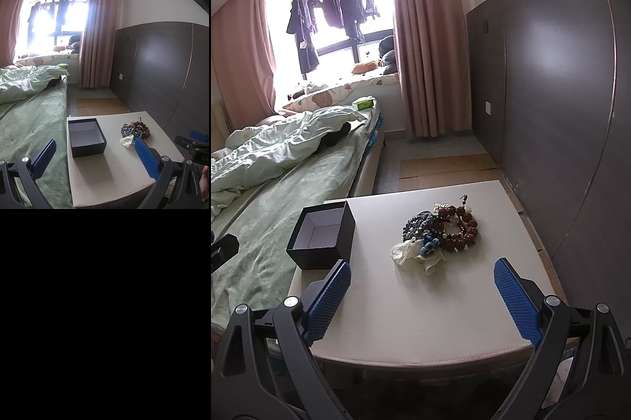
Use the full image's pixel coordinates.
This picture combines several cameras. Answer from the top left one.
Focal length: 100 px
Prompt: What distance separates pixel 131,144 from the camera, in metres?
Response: 0.346 metres.

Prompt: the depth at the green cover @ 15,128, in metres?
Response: 0.288 metres.

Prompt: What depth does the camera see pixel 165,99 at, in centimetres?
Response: 76.5 centimetres.

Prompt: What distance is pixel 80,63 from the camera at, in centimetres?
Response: 151.1 centimetres.

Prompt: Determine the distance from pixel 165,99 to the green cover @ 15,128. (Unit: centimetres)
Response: 105.6 centimetres.

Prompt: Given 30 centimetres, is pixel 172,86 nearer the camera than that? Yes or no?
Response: No.

